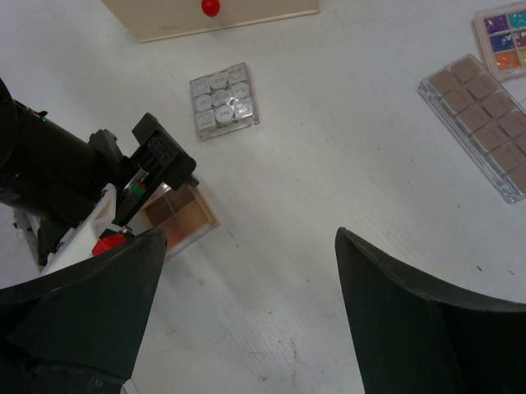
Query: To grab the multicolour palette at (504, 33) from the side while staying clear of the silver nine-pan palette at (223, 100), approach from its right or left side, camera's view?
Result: Right
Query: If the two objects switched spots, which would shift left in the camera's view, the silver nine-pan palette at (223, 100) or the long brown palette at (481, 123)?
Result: The long brown palette
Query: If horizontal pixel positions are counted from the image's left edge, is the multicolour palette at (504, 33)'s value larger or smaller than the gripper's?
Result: Larger
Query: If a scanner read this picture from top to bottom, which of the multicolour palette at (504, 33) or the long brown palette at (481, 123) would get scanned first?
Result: The multicolour palette
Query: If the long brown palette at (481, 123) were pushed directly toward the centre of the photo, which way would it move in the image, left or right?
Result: Left
